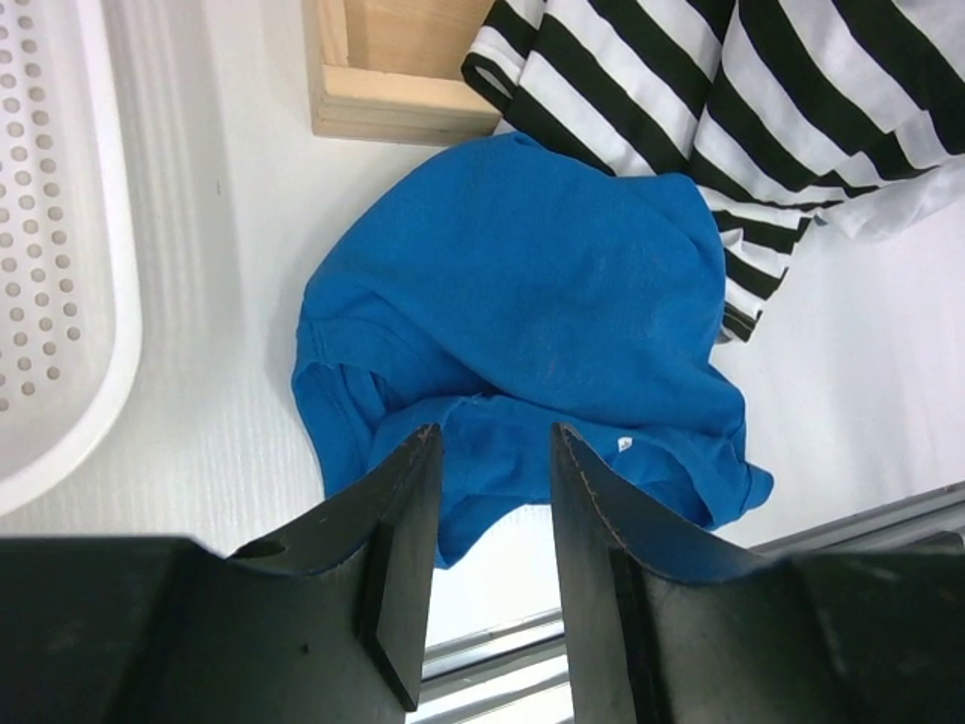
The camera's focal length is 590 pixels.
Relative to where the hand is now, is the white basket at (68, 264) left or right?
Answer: left
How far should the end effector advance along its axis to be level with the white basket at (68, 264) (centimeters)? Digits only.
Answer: 13.8
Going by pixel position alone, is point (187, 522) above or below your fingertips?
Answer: below
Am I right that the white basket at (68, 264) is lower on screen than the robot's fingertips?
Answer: no
